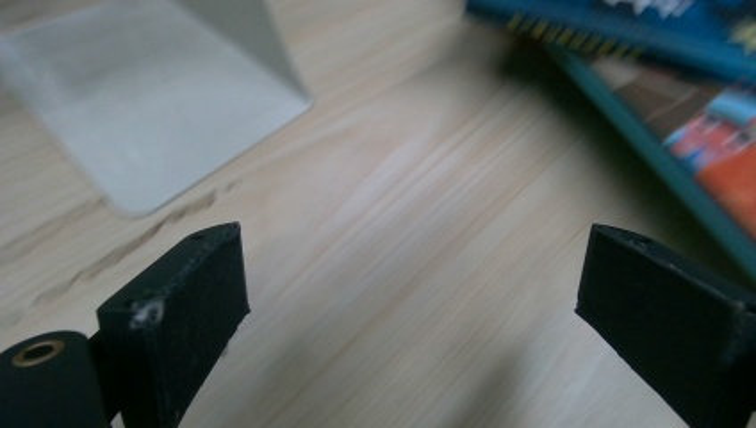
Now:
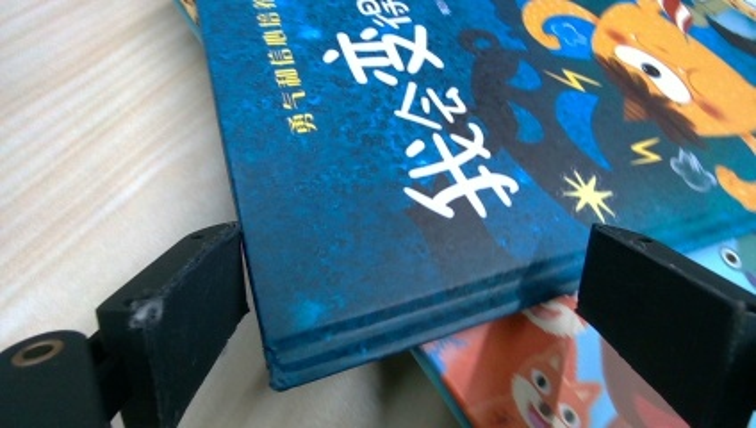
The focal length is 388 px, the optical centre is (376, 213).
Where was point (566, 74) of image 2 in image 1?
out of view
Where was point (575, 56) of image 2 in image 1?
out of view
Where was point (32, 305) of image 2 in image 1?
[364, 113]
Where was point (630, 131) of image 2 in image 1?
out of view
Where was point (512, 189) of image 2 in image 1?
out of view
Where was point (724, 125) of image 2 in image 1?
out of view
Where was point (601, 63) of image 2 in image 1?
out of view
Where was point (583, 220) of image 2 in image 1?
out of view
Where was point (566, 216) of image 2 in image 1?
out of view
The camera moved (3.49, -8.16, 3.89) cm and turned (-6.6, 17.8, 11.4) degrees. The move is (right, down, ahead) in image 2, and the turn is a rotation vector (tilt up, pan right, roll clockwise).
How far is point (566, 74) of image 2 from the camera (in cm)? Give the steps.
In image 1: out of view, so can't triangulate
Depth by eye ~ 15.8 cm
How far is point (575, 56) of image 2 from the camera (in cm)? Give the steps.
In image 1: out of view, so can't triangulate
Depth by eye ~ 16.5 cm
